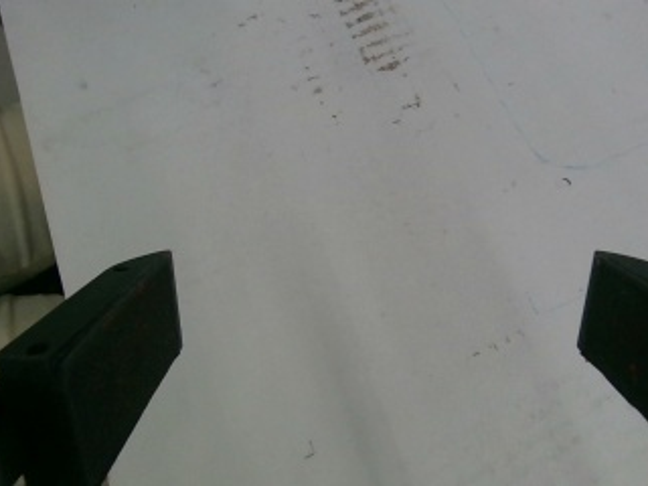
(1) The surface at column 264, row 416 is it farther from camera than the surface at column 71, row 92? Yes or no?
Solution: No
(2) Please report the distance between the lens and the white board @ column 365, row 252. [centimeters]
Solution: 26.8 centimeters
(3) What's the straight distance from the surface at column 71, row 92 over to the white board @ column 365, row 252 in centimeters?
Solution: 22.2 centimeters
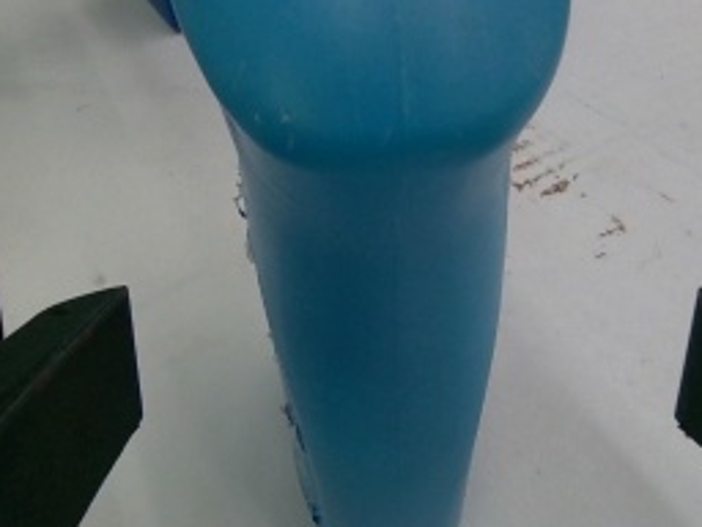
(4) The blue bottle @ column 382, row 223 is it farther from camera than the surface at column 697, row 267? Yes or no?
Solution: No
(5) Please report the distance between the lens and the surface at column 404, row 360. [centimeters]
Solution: 9.6 centimeters
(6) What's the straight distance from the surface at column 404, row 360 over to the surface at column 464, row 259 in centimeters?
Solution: 2.1 centimeters
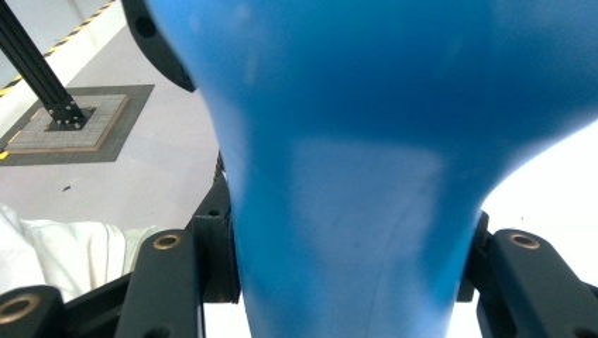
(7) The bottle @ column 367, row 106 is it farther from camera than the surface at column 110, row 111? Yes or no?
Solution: No
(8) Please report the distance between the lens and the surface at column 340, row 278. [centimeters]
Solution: 6.3 centimeters
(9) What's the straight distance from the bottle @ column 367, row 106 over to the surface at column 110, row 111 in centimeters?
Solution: 180.7 centimeters
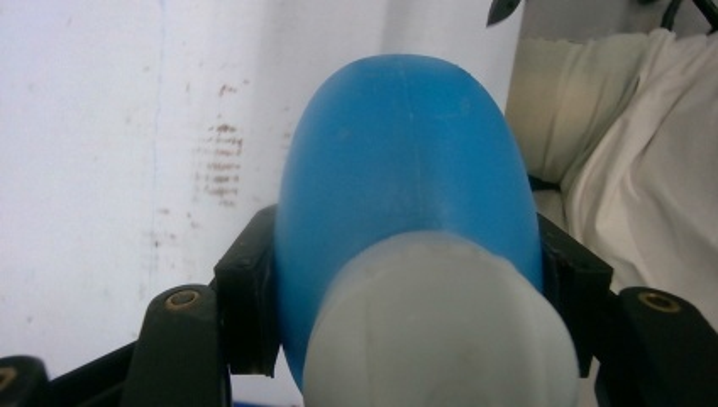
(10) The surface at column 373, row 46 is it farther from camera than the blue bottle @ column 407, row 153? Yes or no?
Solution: Yes
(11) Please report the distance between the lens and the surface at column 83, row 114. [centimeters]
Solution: 32.9 centimeters
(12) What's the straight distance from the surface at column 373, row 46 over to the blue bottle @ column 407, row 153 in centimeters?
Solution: 27.0 centimeters
